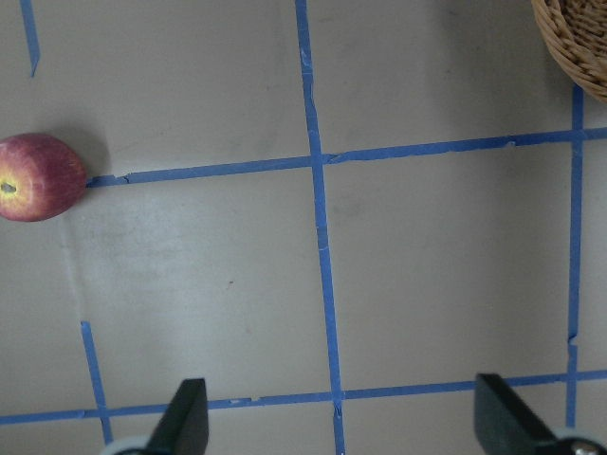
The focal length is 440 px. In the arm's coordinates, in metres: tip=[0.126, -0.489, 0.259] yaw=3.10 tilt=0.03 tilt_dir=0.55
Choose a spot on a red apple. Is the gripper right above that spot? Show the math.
Red apple: at (43, 174)
Spot straight below the gripper: (325, 252)
Error right in the image ≈ -0.227 m
Error up in the image ≈ 0.080 m
Image right, in the arm's axes = (cos(yaw), sin(yaw)) = (cos(3.10), sin(3.10)) = (-0.999, 0.042)
Image up, in the arm's axes = (-sin(yaw), cos(yaw)) = (-0.042, -0.999)
Move = error right · image right + error up · image up = -0.227 · (-0.999, 0.042) + 0.080 · (-0.042, -0.999) = (0.223, -0.089) m
Target = tip + move = (0.126, -0.489) + (0.223, -0.089) = (0.349, -0.578) m
Distance to move = √(0.223² + (-0.089)²) = 0.240 m
Lined up (within 0.02 m)? 0.240 ≥ 0.02, so no
